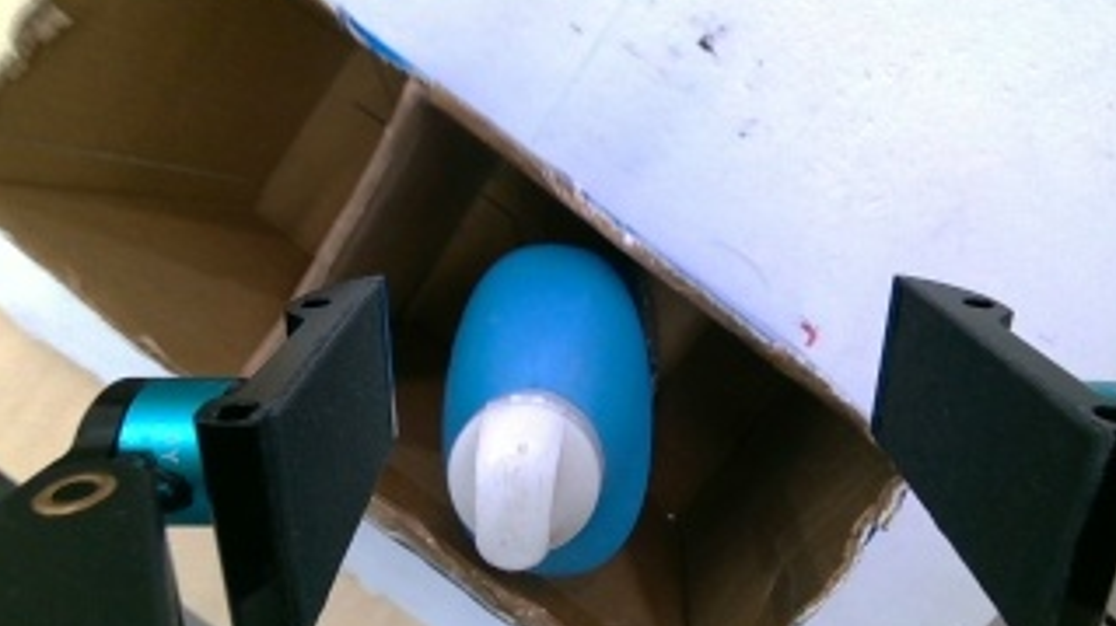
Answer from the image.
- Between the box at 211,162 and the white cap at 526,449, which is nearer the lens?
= white cap
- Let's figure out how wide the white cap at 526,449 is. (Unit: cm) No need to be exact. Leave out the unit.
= 3
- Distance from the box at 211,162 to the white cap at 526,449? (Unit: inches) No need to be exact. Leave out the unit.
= 9
